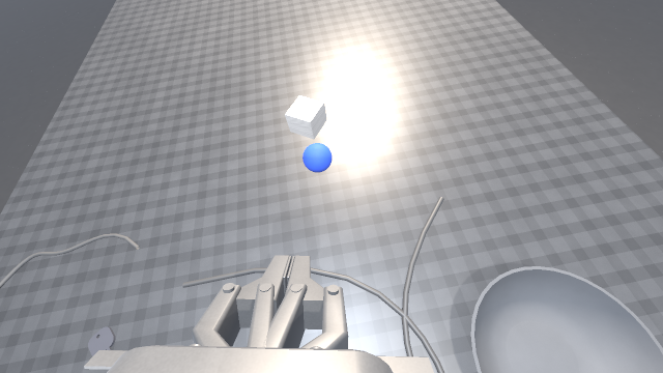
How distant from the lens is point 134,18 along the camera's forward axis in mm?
703

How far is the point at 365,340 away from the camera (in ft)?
0.908

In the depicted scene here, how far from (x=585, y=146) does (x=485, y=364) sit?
33.9 centimetres

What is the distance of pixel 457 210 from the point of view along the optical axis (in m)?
0.341

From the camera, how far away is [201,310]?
307mm

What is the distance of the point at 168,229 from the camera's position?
36.6cm

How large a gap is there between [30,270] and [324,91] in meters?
0.508

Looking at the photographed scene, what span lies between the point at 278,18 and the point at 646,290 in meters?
0.784

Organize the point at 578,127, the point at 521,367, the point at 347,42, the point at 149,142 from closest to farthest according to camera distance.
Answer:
the point at 521,367 → the point at 578,127 → the point at 149,142 → the point at 347,42

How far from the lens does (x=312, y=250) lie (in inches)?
13.06

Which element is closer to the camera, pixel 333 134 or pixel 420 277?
pixel 420 277

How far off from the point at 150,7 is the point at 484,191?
0.949 m

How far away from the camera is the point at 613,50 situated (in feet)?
5.969

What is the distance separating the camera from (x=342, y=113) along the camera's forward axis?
1.476ft

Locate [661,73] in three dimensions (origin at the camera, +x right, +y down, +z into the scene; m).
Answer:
(2.121, -0.729, 1.671)

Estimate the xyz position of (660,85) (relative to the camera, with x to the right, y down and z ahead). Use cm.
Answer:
(204.9, -62.9, 162.0)
